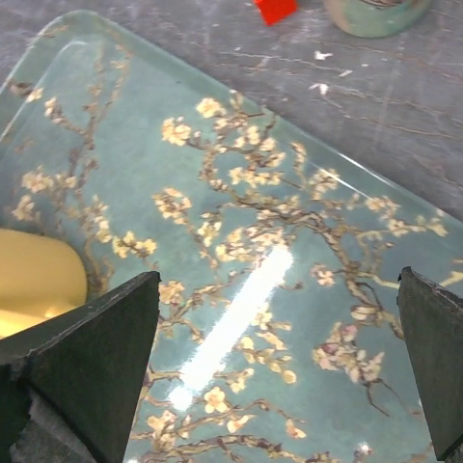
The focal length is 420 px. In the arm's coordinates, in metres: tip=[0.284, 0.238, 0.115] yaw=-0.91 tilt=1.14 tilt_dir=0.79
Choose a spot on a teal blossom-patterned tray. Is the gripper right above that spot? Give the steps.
Teal blossom-patterned tray: at (123, 159)
Where the gripper would land: (326, 299)
Offset right in the picture ~ -0.146 m
Offset up in the picture ~ 0.104 m
Picture right, in the arm's axes = (cos(yaw), sin(yaw)) = (cos(-0.91), sin(-0.91)) = (0.614, -0.790)
Picture up, in the arm's axes = (-sin(yaw), cos(yaw)) = (0.790, 0.614)
Move = offset right * picture right + offset up * picture up = -0.146 * (0.614, -0.790) + 0.104 * (0.790, 0.614) = (-0.007, 0.179) m
New position = tip + move = (0.284, 0.238) + (-0.007, 0.179) = (0.277, 0.417) m
Distance to move = sqrt((-0.007)**2 + 0.179**2) = 0.179 m
Lined up (within 0.02 m)? 0.179 >= 0.02, so no
